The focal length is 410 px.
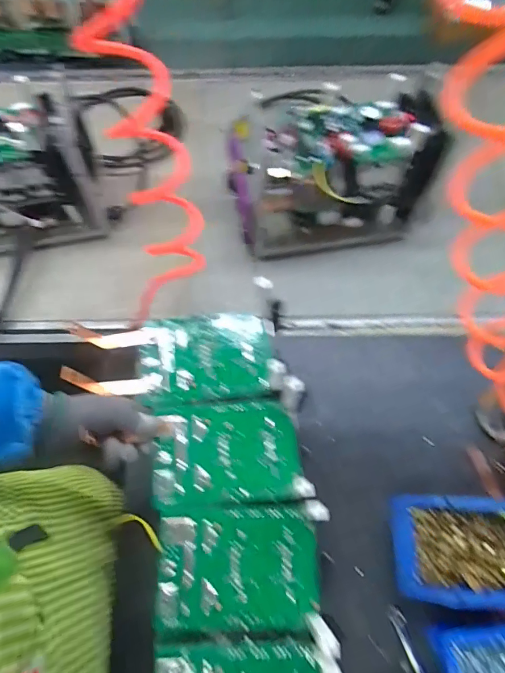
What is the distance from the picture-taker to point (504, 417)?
60.5 centimetres

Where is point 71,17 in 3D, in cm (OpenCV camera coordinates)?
(-38.2, -67.3, 87.2)

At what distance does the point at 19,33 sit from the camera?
3.052 feet

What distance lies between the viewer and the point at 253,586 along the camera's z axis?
1.395ft

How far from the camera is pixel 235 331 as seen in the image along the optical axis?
1.744ft

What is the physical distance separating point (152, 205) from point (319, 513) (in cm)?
58.9

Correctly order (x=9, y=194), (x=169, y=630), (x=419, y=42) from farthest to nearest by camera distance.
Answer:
(x=419, y=42) → (x=9, y=194) → (x=169, y=630)

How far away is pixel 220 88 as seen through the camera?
94.4cm

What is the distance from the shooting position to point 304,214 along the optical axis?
703mm

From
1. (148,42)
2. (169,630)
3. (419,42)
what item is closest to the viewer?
(169,630)

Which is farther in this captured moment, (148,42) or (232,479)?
(148,42)

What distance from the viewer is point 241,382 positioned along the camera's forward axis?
1.668 ft

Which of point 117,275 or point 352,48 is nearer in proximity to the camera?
point 117,275

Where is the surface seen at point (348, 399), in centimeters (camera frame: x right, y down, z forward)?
(14.7, 9.7, 63.1)

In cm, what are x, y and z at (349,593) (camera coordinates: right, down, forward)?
(12.7, 33.6, 54.1)

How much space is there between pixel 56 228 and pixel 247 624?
26.64 inches

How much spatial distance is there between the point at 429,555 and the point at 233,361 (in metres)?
0.343

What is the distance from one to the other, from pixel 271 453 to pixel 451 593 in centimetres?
26.7

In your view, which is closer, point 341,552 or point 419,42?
point 341,552

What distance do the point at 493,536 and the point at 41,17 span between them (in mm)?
1230

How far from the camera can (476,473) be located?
597mm

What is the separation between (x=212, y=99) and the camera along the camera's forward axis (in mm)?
916

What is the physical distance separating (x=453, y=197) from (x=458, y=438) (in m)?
0.410
